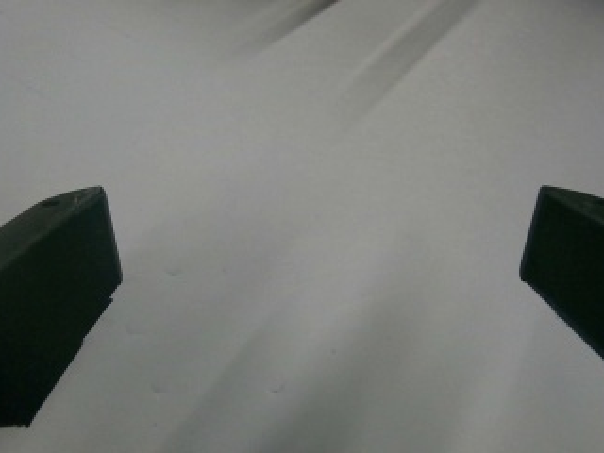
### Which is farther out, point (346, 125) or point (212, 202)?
point (346, 125)

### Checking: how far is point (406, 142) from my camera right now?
0.203 m

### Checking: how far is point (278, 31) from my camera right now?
0.243 m

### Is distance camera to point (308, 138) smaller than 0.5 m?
yes

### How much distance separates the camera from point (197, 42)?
0.228 m

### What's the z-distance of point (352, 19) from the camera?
0.261 m

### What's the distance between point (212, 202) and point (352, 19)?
0.168 m

